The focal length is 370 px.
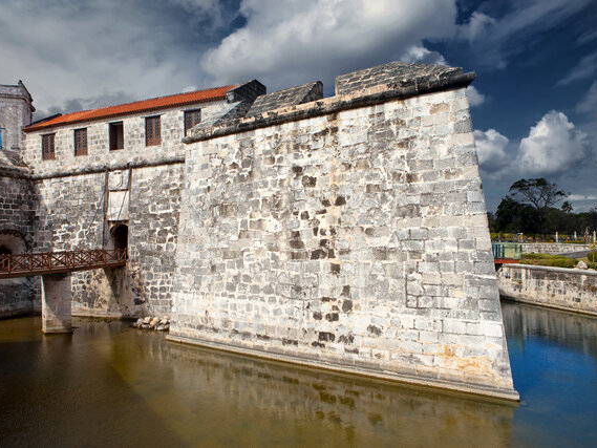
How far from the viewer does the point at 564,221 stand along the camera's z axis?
1926 inches

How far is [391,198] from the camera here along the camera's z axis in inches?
302

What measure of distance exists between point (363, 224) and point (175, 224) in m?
7.85

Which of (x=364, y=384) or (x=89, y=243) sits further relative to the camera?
(x=89, y=243)

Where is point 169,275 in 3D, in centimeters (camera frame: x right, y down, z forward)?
(-461, 183, 1307)

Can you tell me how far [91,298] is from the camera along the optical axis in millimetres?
14590

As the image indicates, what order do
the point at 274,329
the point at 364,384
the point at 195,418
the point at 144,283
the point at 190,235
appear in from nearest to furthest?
1. the point at 195,418
2. the point at 364,384
3. the point at 274,329
4. the point at 190,235
5. the point at 144,283

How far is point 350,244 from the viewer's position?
809 centimetres

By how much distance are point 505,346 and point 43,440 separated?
25.4ft

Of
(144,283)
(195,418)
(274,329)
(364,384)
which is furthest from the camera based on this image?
(144,283)

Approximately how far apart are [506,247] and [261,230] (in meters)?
19.0

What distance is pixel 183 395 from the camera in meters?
7.20

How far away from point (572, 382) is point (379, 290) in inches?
175

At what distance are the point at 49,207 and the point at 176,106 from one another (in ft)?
24.5

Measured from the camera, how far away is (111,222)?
1466 cm

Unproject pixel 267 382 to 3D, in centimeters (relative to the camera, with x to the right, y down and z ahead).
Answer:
(-67, 334, 775)

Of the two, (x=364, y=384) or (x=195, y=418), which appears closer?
(x=195, y=418)

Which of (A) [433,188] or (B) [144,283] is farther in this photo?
(B) [144,283]

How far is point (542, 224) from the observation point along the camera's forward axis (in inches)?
1675

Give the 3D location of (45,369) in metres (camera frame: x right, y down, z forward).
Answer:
(-5.98, 3.45, 8.62)

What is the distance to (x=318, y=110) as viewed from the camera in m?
8.63

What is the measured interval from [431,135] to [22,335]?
44.9 ft

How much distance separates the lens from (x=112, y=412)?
6.43 meters
